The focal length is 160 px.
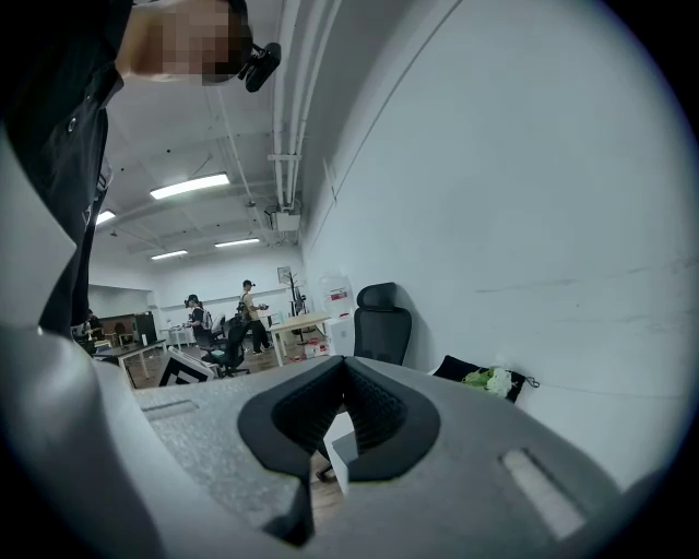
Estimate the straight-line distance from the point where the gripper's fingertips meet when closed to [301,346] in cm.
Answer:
397.0

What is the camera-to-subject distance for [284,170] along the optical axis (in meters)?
1.969

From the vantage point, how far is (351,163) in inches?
48.34

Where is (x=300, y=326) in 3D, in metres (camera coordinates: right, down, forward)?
(-0.686, 0.752, 2.404)

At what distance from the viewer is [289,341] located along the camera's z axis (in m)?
3.846

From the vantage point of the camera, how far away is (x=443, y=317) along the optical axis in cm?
65.9

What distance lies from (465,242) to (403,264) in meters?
0.380

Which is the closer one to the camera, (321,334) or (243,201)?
(243,201)

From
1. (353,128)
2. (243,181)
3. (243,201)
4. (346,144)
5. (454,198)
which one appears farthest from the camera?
(243,201)

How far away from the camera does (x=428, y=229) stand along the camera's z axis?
67.3 cm

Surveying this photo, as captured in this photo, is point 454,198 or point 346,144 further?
point 346,144

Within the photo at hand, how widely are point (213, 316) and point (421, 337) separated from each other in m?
6.167

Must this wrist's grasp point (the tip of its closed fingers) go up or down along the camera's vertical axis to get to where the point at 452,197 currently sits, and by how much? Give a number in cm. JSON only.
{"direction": "up", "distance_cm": 35.5}

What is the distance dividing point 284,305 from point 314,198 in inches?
143.75

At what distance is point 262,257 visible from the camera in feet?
16.608

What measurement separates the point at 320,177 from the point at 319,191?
204mm

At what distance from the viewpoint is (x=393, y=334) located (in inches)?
34.32

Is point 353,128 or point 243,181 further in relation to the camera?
point 243,181

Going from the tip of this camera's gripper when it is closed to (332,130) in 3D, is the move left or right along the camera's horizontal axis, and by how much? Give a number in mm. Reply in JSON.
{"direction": "left", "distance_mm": 143}

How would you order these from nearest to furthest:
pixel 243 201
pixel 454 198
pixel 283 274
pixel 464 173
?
pixel 464 173
pixel 454 198
pixel 243 201
pixel 283 274

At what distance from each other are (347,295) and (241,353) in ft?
6.648

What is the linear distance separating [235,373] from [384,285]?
2.957 m

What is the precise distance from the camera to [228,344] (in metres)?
1.964

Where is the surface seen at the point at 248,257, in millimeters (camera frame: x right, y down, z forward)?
(-3178, -654, 4927)

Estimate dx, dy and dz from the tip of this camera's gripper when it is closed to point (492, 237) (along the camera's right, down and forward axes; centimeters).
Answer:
(47.3, -18.1, 31.8)

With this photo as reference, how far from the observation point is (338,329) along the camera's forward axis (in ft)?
5.199

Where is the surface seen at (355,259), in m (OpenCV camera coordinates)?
(0.081, -0.161, 1.477)
